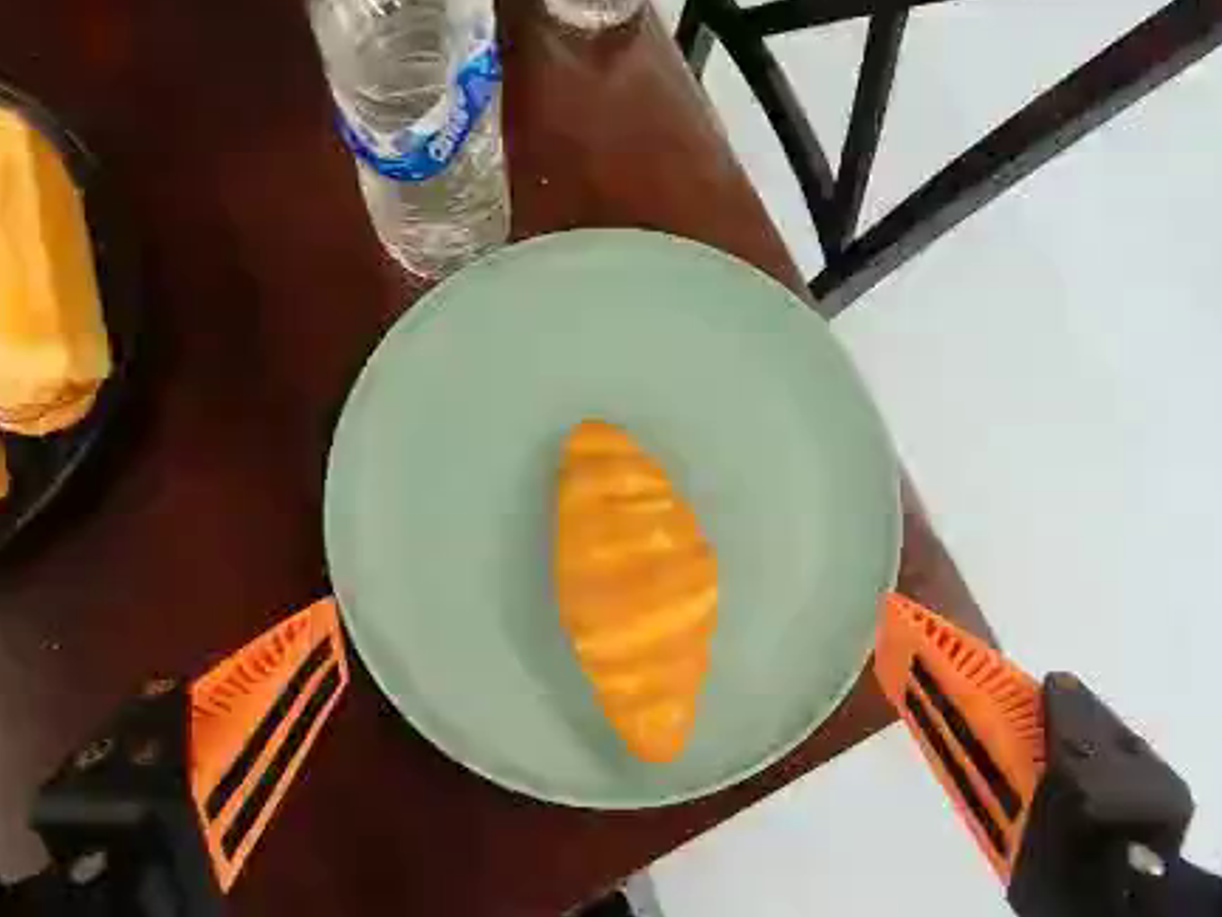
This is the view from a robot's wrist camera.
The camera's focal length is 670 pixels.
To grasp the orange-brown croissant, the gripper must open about 6.5 cm.
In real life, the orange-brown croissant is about 12.8 cm long.
